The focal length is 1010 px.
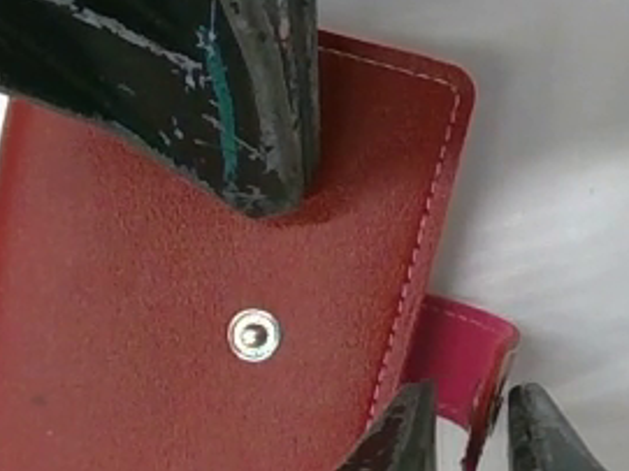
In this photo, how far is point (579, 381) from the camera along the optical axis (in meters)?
0.181

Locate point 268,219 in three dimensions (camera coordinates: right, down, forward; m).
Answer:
(-0.007, -0.003, 0.172)

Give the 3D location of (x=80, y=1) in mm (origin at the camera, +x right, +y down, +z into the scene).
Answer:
(-27, -27, 124)

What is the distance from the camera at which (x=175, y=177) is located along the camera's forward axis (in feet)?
0.575

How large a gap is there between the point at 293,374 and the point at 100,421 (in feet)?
0.113

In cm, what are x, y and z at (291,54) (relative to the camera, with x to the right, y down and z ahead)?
(-0.2, -2.3, 13.3)

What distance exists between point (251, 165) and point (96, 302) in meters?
0.044

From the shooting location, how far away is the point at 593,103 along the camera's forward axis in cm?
17.8

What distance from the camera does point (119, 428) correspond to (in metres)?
0.177

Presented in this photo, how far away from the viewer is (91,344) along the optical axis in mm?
178

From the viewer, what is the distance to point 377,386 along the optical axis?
168mm

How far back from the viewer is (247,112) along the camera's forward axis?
140mm

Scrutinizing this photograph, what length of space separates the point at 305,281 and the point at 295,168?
0.026m

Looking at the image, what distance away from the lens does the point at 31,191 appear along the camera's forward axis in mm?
181

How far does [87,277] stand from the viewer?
0.586ft

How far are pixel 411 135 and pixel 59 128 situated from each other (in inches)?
2.36

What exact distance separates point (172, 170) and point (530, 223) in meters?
0.065

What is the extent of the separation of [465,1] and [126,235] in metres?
0.072
